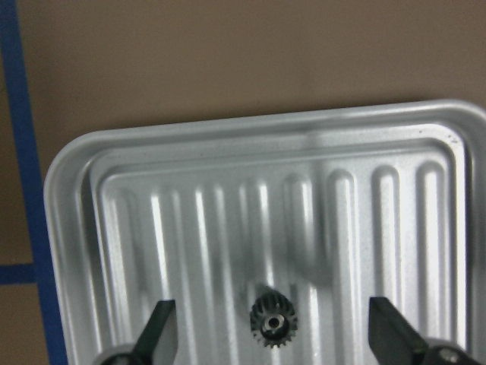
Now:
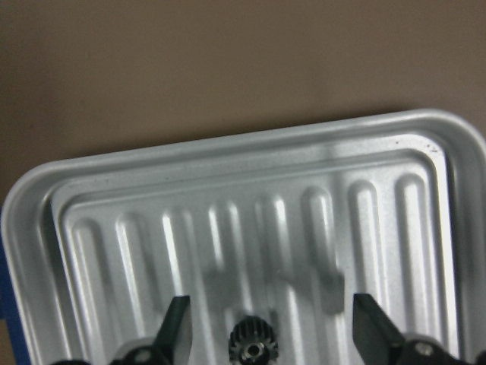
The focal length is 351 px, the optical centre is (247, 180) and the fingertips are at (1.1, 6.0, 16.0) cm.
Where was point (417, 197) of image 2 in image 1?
[436, 184]
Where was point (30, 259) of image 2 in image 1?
[68, 224]
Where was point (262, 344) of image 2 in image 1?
[283, 316]
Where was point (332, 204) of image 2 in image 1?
[356, 187]
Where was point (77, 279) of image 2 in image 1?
[109, 247]
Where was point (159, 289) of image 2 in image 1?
[187, 260]
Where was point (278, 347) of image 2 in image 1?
[297, 321]
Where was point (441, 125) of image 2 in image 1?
[463, 116]
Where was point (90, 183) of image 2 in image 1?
[129, 156]
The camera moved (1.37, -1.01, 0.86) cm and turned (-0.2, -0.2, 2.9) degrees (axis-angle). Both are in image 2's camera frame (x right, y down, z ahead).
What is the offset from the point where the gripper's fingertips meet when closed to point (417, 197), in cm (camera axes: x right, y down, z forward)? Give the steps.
In image 1: (436, 184)
Lens distortion: small
With the camera's turn undone = (436, 184) rotated by (0.2, 0.2, -2.9) degrees = (438, 173)
Disparity in y = 173 - 197 = -24 px
Pixels from centre = 173 - 180 = -7 px
Depth = (focal length × move down - pixels from centre × move ahead) / disparity = (351 × (-1.01) - (-7) × 0.86) / (-24) = (-354.51 - (-6.02)) / (-24) = -348.49 / (-24) = 14.5 cm
Right of the camera = (x - centre x) × depth / focal length = (417 - 247) × 14.5 / 351 = 7.0 cm
Down from the camera = (y - centre y) × depth / focal length = (197 - 180) × 14.5 / 351 = 0.7 cm
Offset = (right, down, depth) - fingertips = (7.0, 0.7, 14.5) - (1.1, 6.0, 16.0) = (5.9, -5.3, -1.5) cm
Would the fingertips close on that exact spot? no
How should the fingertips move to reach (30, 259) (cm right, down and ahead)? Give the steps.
In image 1: (68, 224)
Lens distortion: small
With the camera's turn undone = (68, 224) rotated by (0.2, 0.2, -2.9) degrees = (72, 232)
Disparity in x = 72 - 30 = 42 px
Pixels from centre = 72 - 247 = -175 px
Depth = (focal length × move right - pixels from centre × move ahead) / disparity = (351 × 1.37 - (-175) × 0.86) / 42 = (480.87 - (-150.5)) / 42 = 631.37 / 42 = 15.0 cm
Right of the camera = (x - centre x) × depth / focal length = (30 - 247) × 15.0 / 351 = -9.3 cm
Down from the camera = (y - centre y) × depth / focal length = (259 - 180) × 15.0 / 351 = 3.4 cm
Offset = (right, down, depth) - fingertips = (-9.3, 3.4, 15.0) - (1.1, 6.0, 16.0) = (-10.4, -2.6, -1.0) cm
Would the fingertips close on that exact spot? no
